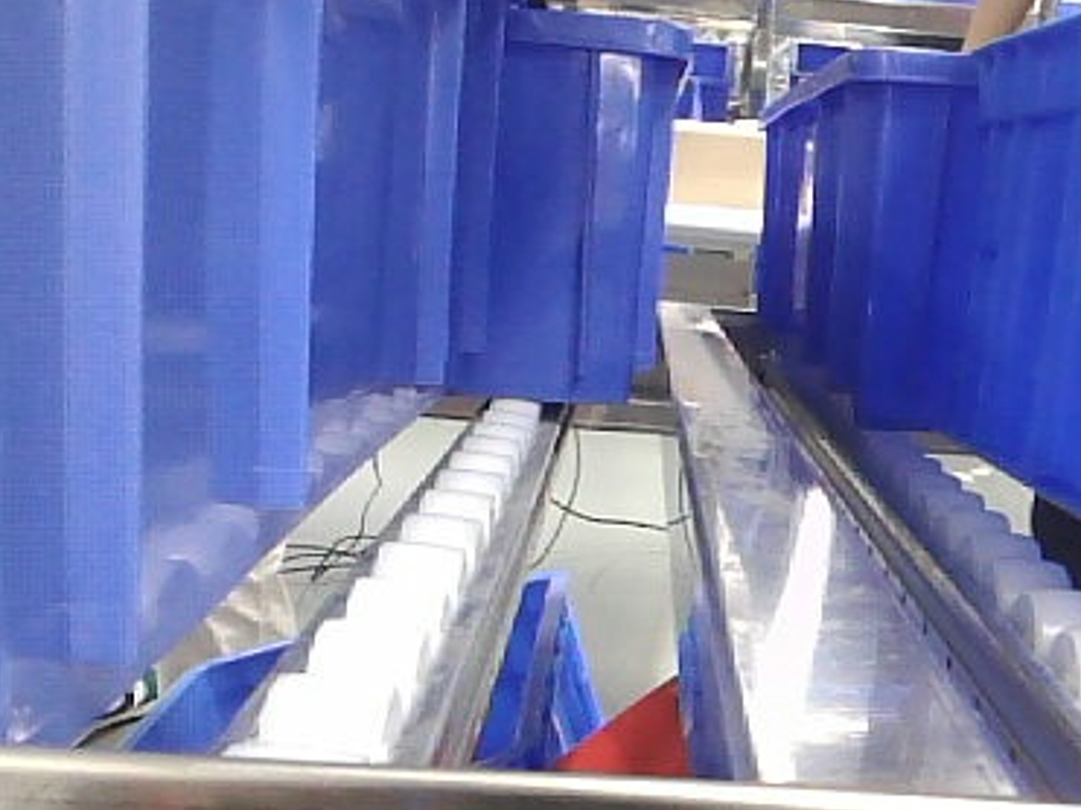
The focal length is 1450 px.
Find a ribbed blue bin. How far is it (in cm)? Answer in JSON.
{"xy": [563, 330], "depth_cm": 68.7}
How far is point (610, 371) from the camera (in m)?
0.702
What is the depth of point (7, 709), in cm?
22.6
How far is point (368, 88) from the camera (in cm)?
43.0
